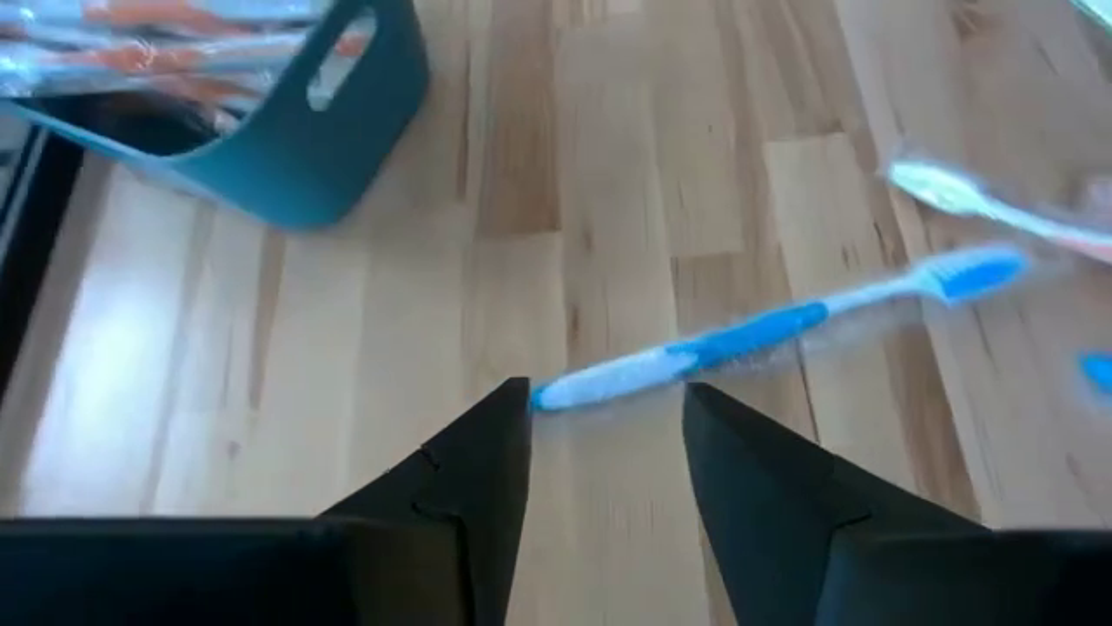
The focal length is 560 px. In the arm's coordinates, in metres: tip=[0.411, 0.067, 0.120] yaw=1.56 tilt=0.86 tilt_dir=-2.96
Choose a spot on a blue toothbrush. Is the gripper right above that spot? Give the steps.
Blue toothbrush: pixel (765, 331)
Spot straight below the gripper: (653, 504)
Gap right in the image ≈ 0.046 m
Gap up in the image ≈ 0.057 m
Image right, in the arm's axes = (cos(yaw), sin(yaw)) = (cos(1.56), sin(1.56)) = (0.011, 1.000)
Image up, in the arm's axes = (-sin(yaw), cos(yaw)) = (-1.000, 0.011)
Move = gap right × image right + gap up × image up = 0.046 × (0.011, 1.000) + 0.057 × (-1.000, 0.011) = (-0.056, 0.047) m
Target = tip + move = (0.411, 0.067) + (-0.056, 0.047) = (0.355, 0.114) m
Length of the move = √((-0.056)² + 0.047²) = 0.073 m
Lined up (within 0.02 m)? 0.073 ≥ 0.02, so no
